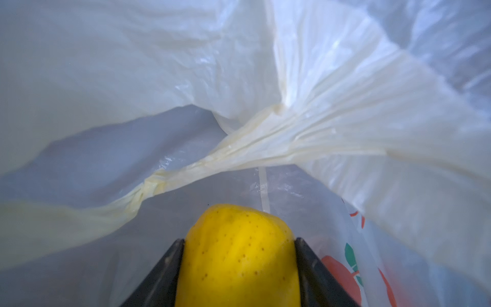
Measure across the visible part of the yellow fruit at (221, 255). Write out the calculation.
Physical size ≈ 5.5 cm
Edges: (182, 255), (295, 255)
Size in pixels = 295 − 182 = 113 px
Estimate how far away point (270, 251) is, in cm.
7.8
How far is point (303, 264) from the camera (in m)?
0.083
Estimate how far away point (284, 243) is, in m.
0.084
